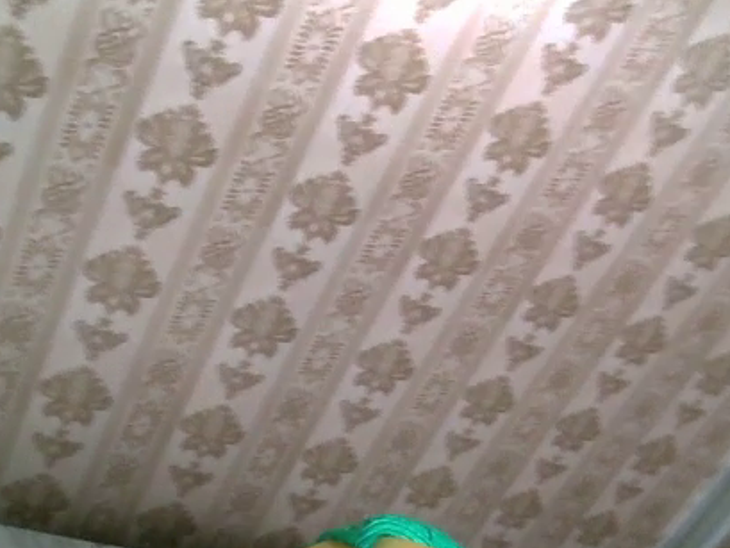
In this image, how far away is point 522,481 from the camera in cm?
86.4

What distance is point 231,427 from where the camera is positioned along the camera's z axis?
724mm

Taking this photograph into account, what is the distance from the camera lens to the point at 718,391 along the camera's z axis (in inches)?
34.66

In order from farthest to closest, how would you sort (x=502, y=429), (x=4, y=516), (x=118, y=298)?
(x=502, y=429)
(x=4, y=516)
(x=118, y=298)

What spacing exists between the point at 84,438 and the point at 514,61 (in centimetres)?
54.9

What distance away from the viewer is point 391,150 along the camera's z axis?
639 millimetres

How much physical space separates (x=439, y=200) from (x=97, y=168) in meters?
0.309

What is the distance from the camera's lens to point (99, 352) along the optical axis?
0.652m

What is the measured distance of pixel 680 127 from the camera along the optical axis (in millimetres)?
700

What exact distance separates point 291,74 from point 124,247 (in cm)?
21.1

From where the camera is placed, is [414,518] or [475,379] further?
[414,518]

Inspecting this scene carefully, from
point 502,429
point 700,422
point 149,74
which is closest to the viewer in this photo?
point 149,74

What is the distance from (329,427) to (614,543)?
0.495 meters

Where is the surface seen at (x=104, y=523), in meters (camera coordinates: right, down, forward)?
(-0.284, 0.272, 0.736)

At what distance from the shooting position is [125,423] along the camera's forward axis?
69.2 cm

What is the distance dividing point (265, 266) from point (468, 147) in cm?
22.0

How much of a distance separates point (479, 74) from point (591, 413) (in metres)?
0.445

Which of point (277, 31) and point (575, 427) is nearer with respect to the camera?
point (277, 31)

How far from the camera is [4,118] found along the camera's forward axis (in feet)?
1.799

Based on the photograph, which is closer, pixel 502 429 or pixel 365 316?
pixel 365 316

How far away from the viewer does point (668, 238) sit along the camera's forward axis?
2.479ft

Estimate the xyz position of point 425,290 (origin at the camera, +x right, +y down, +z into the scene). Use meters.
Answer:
(0.061, 0.017, 0.710)

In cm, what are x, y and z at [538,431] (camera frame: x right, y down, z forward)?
(20.9, 19.0, 83.4)
